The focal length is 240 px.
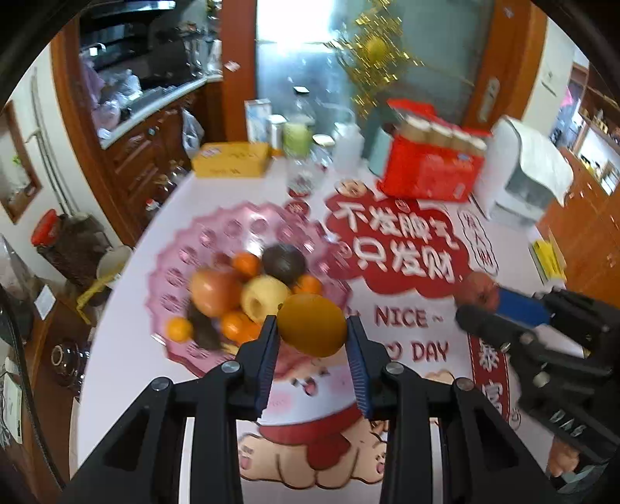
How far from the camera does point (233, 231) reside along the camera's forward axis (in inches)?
14.77

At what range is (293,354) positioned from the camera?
0.247 metres

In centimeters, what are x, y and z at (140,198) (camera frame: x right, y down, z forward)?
(-99.4, -38.2, 112.3)

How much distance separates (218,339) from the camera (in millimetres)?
263

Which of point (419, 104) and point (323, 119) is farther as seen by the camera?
point (323, 119)

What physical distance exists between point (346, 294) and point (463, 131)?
491 mm

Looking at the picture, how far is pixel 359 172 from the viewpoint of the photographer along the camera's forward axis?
1.908 ft

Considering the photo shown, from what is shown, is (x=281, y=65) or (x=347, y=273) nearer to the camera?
(x=347, y=273)

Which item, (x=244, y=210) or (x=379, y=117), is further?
(x=379, y=117)

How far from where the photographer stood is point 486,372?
288 millimetres

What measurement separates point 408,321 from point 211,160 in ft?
1.749

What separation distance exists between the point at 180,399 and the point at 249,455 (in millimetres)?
247

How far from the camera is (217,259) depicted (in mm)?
341

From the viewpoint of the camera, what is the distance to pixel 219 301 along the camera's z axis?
0.265m

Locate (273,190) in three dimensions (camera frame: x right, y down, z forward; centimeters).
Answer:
(-7.8, -16.1, 50.8)

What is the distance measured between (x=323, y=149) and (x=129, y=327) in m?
0.569

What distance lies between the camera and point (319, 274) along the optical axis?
336mm

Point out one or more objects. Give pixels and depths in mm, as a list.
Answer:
- orange [312,325]: 106 mm
